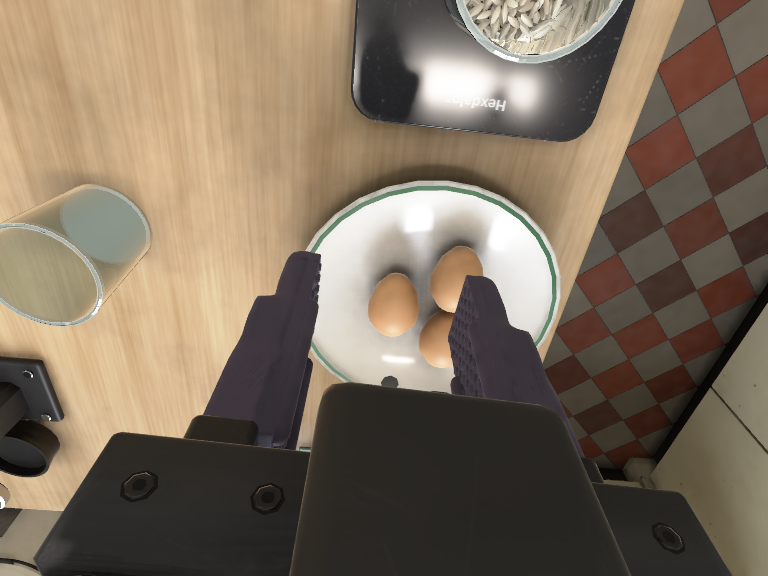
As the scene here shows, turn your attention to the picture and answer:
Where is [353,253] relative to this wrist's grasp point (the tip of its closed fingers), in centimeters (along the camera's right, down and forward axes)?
(-2.6, -3.1, 20.4)

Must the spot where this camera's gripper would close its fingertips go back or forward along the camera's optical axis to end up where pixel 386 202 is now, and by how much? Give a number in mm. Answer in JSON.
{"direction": "forward", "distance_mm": 169}

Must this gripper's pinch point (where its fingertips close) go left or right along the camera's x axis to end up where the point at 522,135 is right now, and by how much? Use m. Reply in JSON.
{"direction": "right", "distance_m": 0.096}

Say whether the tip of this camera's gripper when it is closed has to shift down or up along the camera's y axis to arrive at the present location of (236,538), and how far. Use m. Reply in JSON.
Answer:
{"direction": "down", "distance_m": 0.030}

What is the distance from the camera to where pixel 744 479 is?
4.419ft

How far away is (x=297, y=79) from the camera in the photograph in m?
0.31

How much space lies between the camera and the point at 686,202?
126.2 centimetres

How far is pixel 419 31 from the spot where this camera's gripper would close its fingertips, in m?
0.21

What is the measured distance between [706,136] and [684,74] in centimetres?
18.4

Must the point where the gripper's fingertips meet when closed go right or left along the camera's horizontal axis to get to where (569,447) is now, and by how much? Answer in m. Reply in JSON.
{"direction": "right", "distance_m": 0.020}

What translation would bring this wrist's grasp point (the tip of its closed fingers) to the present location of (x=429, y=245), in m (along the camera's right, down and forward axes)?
(0.036, -0.038, 0.209)

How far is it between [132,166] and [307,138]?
139 millimetres

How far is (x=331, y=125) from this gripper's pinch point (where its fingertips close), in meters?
0.21

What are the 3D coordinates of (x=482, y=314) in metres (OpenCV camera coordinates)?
(0.029, 0.008, 0.133)

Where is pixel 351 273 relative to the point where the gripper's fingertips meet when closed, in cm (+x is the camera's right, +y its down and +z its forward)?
(-2.9, -1.6, 21.9)

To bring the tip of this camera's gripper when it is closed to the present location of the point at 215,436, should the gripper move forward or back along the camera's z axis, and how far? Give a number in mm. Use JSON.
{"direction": "back", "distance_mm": 78}

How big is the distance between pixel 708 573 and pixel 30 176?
17.69 inches

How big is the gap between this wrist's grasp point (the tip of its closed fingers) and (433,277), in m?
0.20

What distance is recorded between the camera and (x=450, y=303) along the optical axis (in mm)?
348

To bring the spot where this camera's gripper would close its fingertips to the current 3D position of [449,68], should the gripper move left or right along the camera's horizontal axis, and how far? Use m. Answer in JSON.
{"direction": "right", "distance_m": 0.041}
